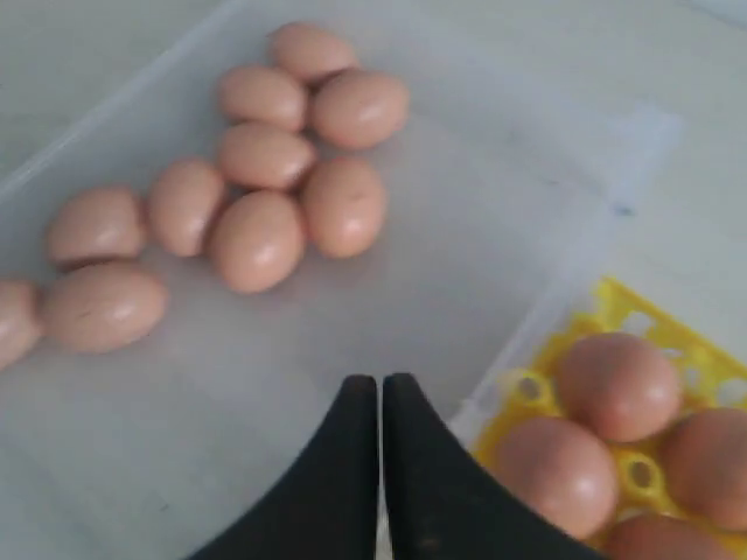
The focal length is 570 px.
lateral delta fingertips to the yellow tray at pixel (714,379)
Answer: Maybe 151 mm right.
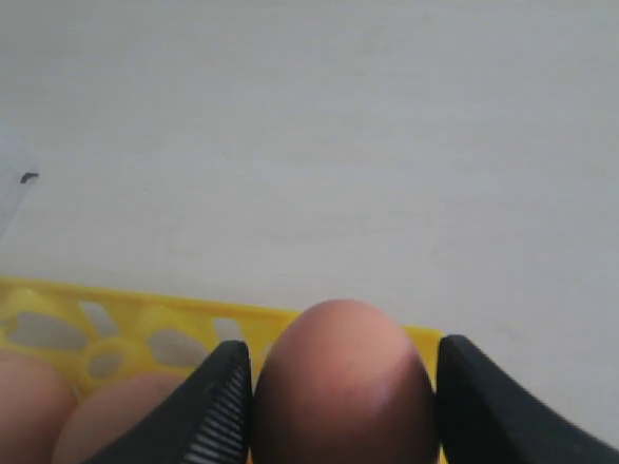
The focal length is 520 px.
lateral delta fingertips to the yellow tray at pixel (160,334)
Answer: Maybe 58 mm left.
